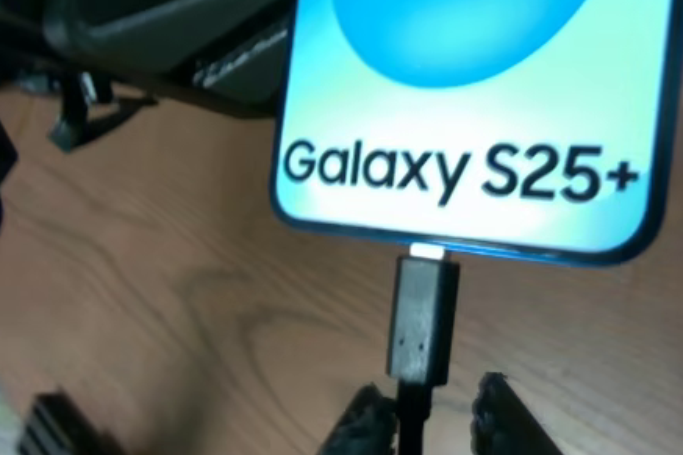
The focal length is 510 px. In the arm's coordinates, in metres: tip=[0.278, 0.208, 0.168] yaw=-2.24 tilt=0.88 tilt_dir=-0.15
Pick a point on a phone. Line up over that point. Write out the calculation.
Phone: at (477, 116)
Where the gripper would land: (414, 426)
Offset right in the picture ~ 0.023 m
Offset up in the picture ~ 0.048 m
Picture right, in the arm's axes = (cos(yaw), sin(yaw)) = (cos(-2.24), sin(-2.24)) = (-0.620, -0.784)
Picture up, in the arm's axes = (-sin(yaw), cos(yaw)) = (0.784, -0.620)
Move = offset right * picture right + offset up * picture up = 0.023 * (-0.620, -0.784) + 0.048 * (0.784, -0.620) = (0.023, -0.048) m
Target = tip + move = (0.278, 0.208) + (0.023, -0.048) = (0.301, 0.160) m
Distance to move = sqrt(0.023**2 + (-0.048)**2) = 0.053 m
Lined up before the move (within 0.02 m)? 0.053 >= 0.02, so no
